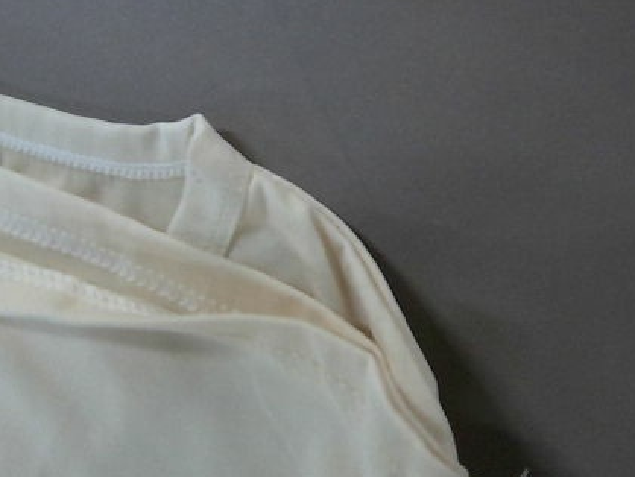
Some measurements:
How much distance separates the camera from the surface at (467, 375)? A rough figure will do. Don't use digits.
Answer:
One hundred eighty-six millimetres
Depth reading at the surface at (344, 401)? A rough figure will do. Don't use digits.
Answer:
One hundred eighty-four millimetres
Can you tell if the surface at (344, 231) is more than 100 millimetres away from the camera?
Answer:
Yes
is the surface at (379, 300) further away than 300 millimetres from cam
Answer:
No
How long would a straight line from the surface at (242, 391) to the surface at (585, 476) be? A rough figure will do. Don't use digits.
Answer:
Ninety-three millimetres
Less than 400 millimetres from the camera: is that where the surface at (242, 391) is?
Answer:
Yes
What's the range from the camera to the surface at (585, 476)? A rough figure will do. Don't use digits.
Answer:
One hundred seventy-eight millimetres
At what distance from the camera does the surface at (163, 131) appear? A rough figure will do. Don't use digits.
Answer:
Two hundred seven millimetres
